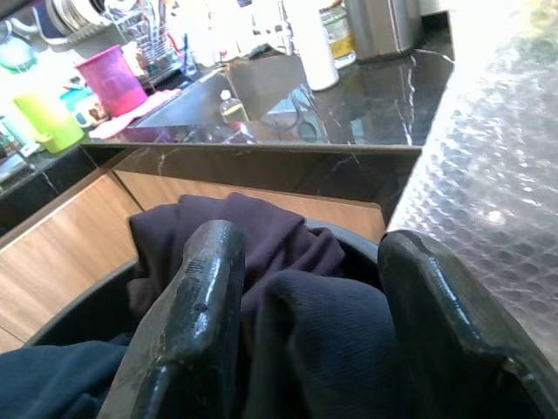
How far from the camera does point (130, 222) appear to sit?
17.3 cm

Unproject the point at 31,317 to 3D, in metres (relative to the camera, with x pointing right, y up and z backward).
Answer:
(-0.645, -0.280, -0.915)

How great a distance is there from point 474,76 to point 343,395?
149 millimetres

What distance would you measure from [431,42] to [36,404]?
734mm

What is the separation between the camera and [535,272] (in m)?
0.163

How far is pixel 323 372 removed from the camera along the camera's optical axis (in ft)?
0.320

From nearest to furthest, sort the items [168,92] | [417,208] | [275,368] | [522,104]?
[275,368] < [522,104] < [417,208] < [168,92]

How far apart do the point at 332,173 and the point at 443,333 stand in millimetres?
450

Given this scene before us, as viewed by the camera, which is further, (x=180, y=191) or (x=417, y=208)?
(x=180, y=191)

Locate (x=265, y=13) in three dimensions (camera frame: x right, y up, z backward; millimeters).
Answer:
(-48, 583, -1057)

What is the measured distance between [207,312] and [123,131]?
1.098 metres

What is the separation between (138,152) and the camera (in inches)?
36.45

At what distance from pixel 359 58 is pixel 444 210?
0.609 m

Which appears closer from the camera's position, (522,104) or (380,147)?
(522,104)

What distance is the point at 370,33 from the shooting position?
66.6 centimetres

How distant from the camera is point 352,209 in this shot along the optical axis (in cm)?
50.9

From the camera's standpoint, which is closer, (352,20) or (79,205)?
(352,20)

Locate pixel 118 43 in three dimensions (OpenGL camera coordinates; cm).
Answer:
(-61.6, 62.5, -133.4)

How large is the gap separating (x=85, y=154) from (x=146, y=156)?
326 millimetres

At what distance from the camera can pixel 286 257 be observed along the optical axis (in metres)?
0.166

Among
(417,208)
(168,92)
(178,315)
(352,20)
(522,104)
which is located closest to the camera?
(178,315)

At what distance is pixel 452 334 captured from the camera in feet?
0.209

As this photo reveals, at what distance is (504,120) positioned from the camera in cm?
15.5
